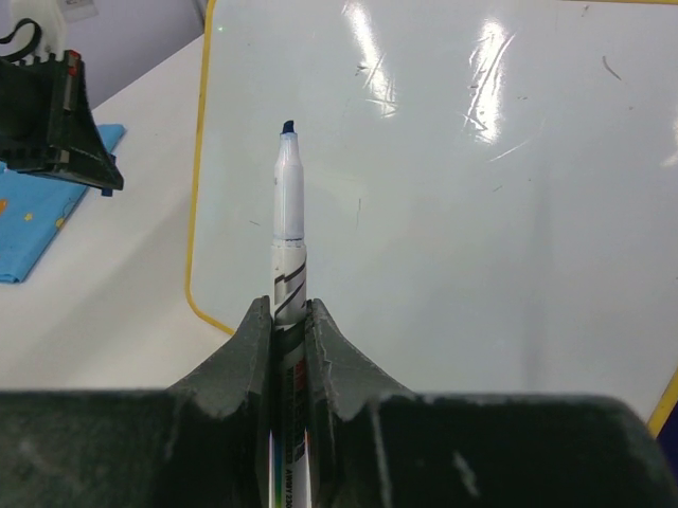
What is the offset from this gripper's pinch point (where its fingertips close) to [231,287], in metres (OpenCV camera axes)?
(-0.076, 0.011, 0.234)

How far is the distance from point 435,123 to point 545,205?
76 mm

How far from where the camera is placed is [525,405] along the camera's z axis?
3.5 centimetres

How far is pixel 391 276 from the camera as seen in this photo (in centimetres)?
30.7

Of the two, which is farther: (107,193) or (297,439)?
(107,193)

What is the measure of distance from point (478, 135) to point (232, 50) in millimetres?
189

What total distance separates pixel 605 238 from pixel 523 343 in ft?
0.238

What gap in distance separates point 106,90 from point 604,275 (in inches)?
31.90

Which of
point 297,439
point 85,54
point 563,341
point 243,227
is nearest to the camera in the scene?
point 297,439

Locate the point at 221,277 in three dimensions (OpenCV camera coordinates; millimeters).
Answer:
(-101, 20, 386)

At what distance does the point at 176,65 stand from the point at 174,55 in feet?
0.127

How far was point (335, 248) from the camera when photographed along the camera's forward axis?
0.324 meters

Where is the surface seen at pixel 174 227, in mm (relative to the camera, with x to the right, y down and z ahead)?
(-191, -31, 515)

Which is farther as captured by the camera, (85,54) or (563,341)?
(85,54)

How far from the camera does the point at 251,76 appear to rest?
1.077 feet

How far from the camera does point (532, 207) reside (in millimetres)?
257

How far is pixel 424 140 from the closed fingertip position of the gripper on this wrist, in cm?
16.8

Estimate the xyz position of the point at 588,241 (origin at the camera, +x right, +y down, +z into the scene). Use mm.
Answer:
(127, -6, 247)

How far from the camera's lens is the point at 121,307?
17.73 inches

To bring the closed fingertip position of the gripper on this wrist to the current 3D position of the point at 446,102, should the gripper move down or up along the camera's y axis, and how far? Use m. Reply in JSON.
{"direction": "up", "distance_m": 0.104}

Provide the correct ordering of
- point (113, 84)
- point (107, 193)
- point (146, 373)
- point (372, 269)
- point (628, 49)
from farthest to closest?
point (113, 84), point (107, 193), point (146, 373), point (372, 269), point (628, 49)

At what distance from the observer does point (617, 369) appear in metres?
0.254

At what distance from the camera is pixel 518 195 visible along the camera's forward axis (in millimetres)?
258

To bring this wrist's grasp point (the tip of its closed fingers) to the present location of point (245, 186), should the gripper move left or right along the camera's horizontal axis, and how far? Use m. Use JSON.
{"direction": "left", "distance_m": 0.057}

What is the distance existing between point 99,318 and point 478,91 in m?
0.403

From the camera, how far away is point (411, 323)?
307 millimetres

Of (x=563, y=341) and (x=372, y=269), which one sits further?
(x=372, y=269)
